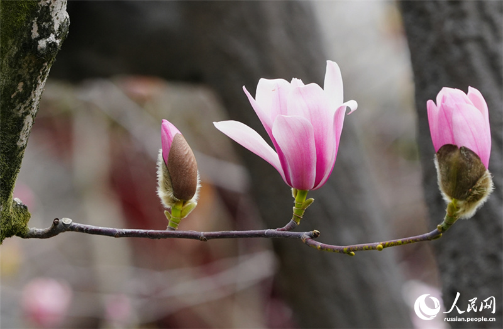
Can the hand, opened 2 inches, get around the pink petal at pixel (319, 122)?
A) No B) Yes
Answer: B
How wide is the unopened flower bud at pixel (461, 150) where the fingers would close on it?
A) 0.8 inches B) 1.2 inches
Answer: B
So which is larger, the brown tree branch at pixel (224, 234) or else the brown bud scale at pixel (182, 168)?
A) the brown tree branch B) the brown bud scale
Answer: A
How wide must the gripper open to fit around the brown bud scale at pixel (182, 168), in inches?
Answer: 0.7 inches.
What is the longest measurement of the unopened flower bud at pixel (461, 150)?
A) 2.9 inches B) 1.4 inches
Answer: A
